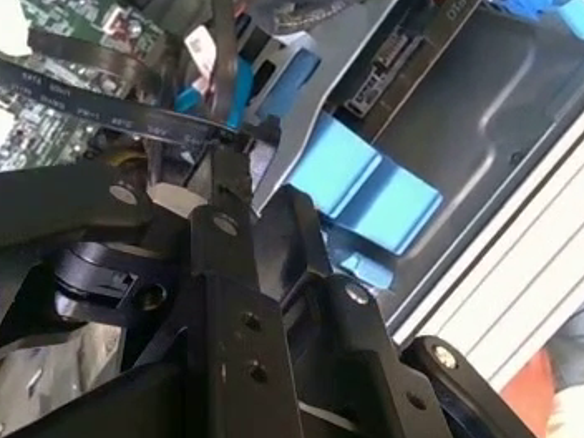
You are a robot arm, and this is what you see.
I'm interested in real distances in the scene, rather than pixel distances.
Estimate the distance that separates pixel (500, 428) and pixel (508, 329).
17.0 in
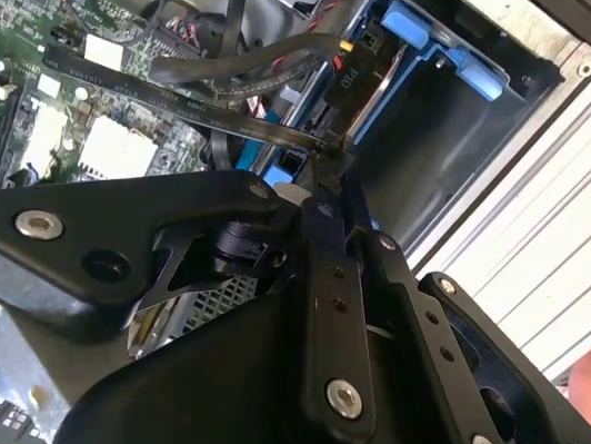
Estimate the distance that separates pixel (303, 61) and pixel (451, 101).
3.5 in
